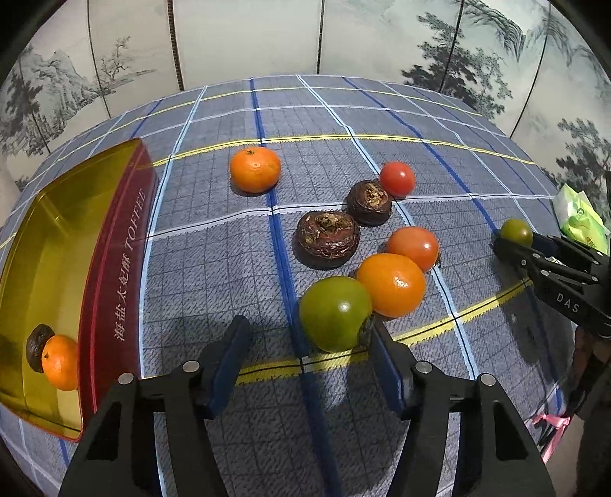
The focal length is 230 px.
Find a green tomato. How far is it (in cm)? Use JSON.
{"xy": [334, 307], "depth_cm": 9.9}
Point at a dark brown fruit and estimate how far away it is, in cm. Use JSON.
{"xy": [327, 237], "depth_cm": 13.5}
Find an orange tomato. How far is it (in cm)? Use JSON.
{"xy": [393, 280], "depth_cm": 11.2}
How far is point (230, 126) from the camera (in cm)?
25.3
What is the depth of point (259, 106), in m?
0.293
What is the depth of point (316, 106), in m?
0.296
